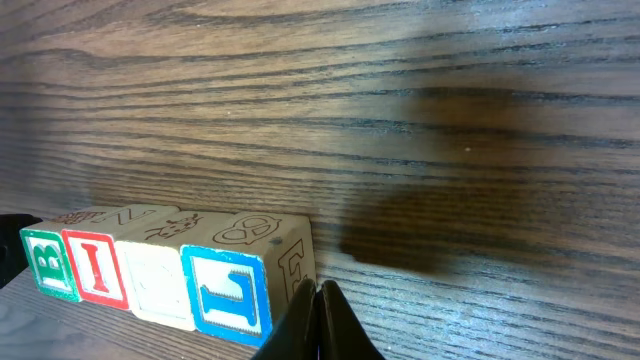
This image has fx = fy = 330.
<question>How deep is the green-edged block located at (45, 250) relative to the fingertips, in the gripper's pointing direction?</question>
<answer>31mm</answer>
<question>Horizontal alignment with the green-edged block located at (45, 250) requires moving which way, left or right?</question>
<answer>left</answer>
